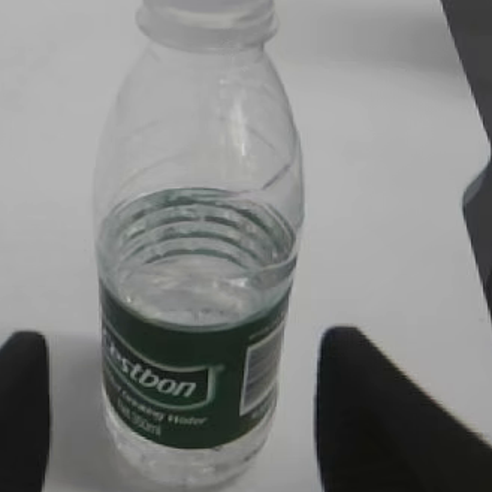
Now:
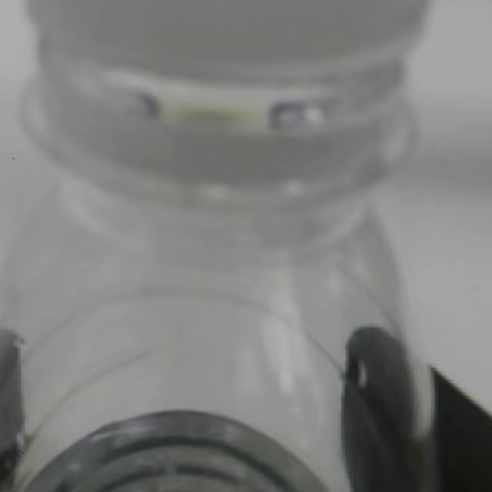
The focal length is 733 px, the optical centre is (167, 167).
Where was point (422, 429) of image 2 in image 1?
on the gripper
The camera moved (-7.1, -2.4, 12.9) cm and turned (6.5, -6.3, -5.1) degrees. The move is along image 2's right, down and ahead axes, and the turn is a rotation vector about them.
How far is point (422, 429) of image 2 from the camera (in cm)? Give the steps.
Same point in image 1: it moves with the camera, so can't triangulate
Depth by eye ≈ 9.0 cm
